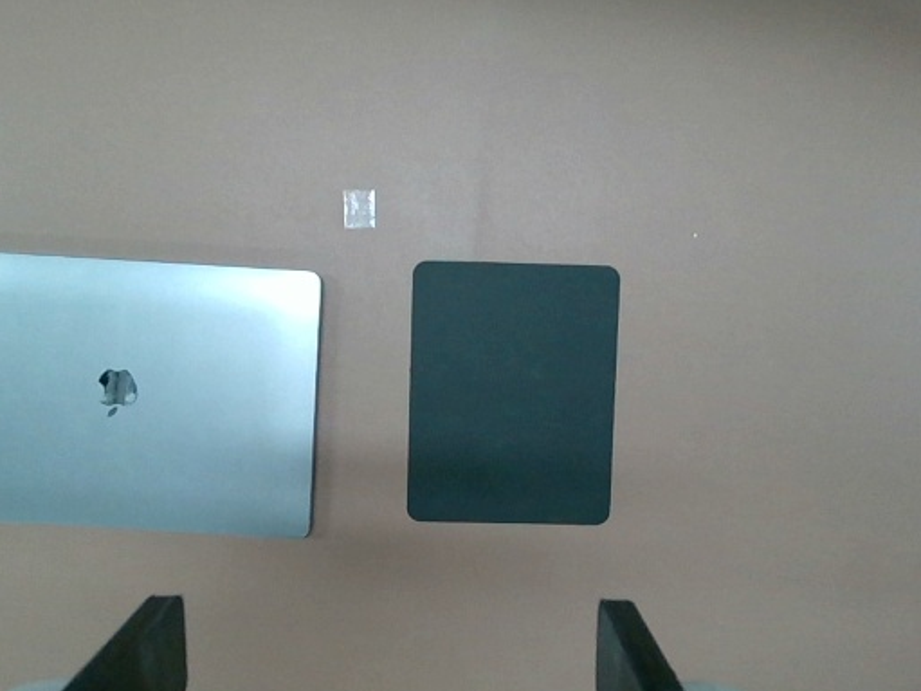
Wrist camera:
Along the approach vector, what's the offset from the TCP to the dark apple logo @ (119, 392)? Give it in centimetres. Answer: about 38.0 cm
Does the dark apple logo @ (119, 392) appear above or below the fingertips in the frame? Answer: above
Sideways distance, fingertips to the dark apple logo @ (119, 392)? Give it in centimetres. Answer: 23.8 cm left
